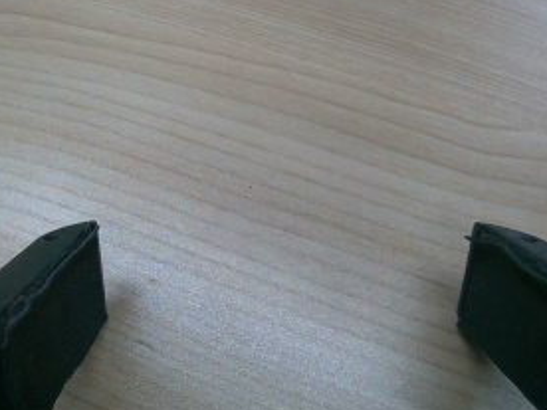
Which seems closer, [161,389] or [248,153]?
[161,389]

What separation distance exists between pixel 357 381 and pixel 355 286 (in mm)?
22

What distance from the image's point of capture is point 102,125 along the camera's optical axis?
125 millimetres

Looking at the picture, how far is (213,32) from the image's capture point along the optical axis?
0.14 meters

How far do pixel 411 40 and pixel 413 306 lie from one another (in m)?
0.09

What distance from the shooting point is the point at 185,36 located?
0.14 m

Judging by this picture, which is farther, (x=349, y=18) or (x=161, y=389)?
(x=349, y=18)

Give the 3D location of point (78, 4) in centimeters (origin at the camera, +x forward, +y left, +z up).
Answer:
(14.9, 6.9, 7.1)

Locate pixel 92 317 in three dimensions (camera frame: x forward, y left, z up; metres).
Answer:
(0.079, 0.035, -0.022)

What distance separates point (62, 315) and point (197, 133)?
0.07m

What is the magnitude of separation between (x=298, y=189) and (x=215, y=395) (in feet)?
0.18

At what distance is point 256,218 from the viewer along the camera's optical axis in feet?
0.37

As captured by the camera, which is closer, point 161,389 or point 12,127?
point 161,389

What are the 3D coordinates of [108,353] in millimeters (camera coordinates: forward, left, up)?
(95, 38, -34)

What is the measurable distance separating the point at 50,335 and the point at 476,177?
0.11 meters

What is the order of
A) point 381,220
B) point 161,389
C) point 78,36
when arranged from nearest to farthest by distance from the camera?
1. point 161,389
2. point 381,220
3. point 78,36

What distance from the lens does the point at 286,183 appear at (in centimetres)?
11.8

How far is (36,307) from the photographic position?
0.06 meters

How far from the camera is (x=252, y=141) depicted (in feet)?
0.41

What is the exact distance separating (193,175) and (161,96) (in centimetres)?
3.1

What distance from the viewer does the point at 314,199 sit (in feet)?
0.38

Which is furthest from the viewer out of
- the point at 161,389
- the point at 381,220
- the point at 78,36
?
the point at 78,36

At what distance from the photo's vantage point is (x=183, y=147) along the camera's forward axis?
4.81 inches
